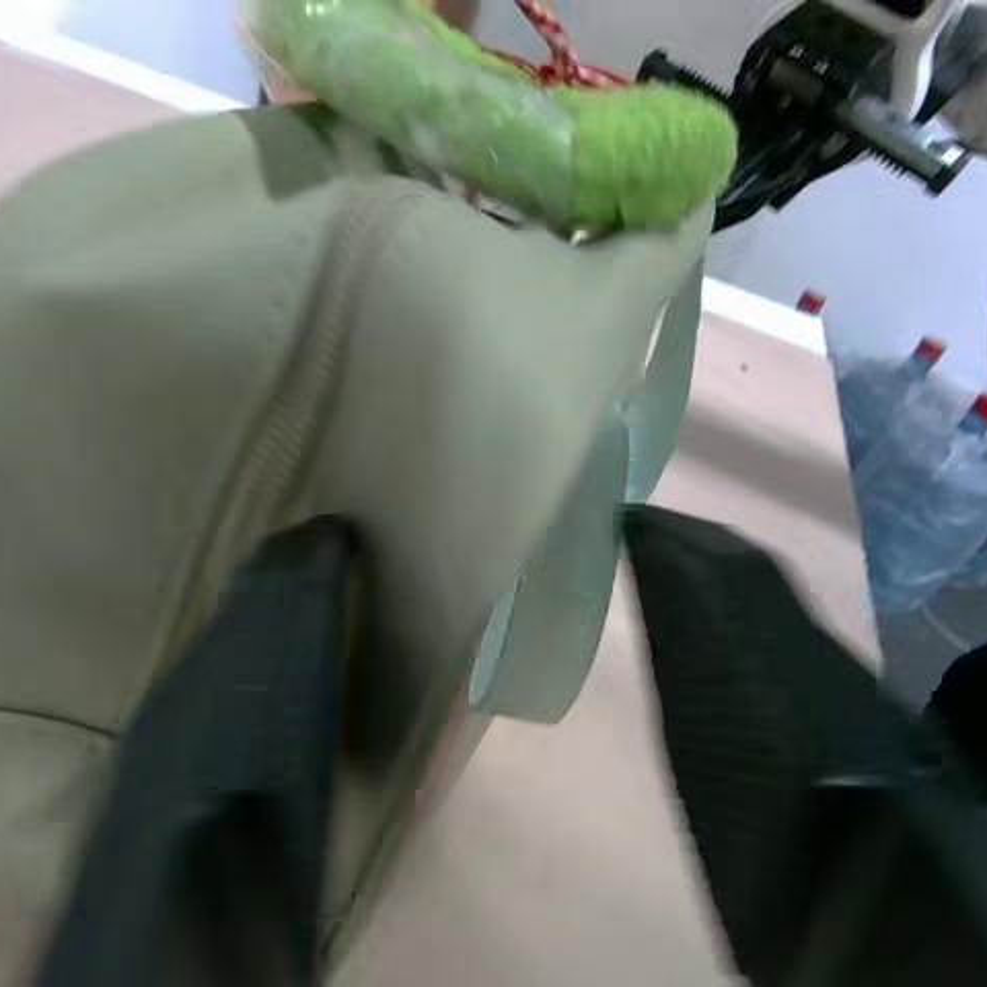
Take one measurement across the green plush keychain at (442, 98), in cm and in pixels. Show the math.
Real size: about 8.0 cm
Edges: (248, 33), (718, 191)
Apparent size = sqrt((718 - 248)^2 + (191 - 33)^2) = 496 px
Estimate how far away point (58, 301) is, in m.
0.096
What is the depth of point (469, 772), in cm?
22.9
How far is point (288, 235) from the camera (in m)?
0.099
